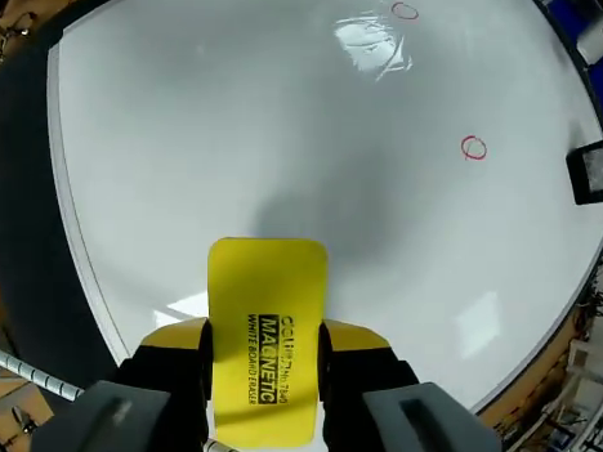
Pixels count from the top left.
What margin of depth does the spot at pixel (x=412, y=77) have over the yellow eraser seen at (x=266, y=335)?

It's 105mm deeper.

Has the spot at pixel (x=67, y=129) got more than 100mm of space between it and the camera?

yep

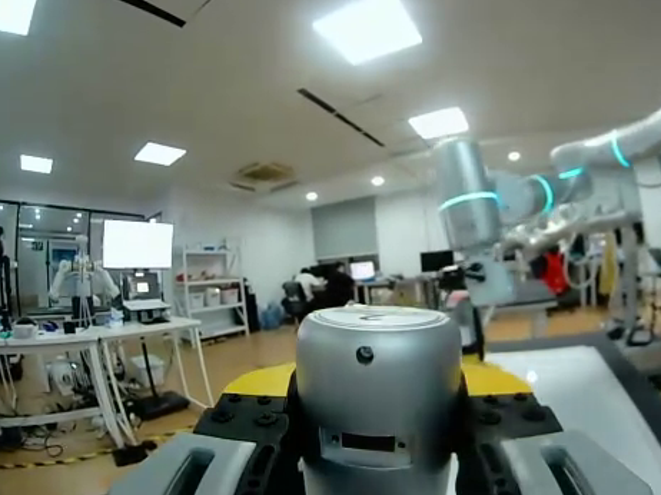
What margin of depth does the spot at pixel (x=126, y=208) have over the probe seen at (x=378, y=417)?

It's 4663mm deeper.

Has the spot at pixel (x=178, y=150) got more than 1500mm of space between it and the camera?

yep

